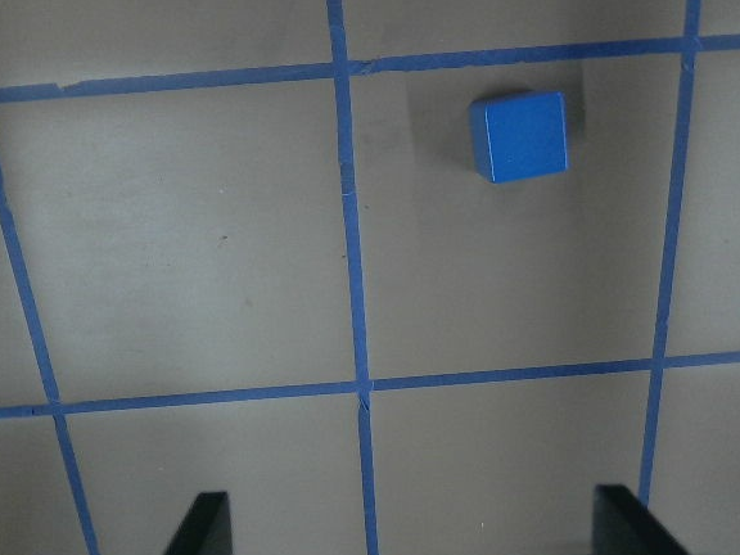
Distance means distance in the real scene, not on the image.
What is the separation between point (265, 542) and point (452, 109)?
39.1cm

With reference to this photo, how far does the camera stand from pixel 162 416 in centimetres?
47.3

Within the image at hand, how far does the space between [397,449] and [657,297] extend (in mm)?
237

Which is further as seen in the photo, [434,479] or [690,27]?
[434,479]

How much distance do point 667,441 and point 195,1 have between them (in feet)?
1.619

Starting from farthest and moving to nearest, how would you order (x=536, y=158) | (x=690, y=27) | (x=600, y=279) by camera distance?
(x=600, y=279) → (x=690, y=27) → (x=536, y=158)

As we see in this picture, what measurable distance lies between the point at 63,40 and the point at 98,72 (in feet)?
0.092

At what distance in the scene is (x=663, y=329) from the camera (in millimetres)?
469

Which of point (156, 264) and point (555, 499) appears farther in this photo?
point (555, 499)

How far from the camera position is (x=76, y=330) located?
0.447 metres

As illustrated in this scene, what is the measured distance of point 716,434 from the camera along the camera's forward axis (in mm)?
501

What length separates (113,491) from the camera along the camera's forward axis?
492mm

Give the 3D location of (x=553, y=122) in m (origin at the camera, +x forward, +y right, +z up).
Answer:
(0.369, 0.112, 0.095)

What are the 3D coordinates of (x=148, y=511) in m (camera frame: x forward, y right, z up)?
(0.500, -0.188, -0.199)

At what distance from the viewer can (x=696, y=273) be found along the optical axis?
17.97 inches

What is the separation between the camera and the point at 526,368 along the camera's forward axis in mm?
475

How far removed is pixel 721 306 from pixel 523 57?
9.79 inches

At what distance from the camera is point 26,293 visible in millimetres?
437

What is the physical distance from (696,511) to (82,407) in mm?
530

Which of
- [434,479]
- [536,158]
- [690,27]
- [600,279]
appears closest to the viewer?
[536,158]

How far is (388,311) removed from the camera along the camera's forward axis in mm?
455

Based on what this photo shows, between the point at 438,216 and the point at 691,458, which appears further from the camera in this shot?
the point at 691,458

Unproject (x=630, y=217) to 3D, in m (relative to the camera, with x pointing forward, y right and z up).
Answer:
(0.441, 0.191, 0.044)
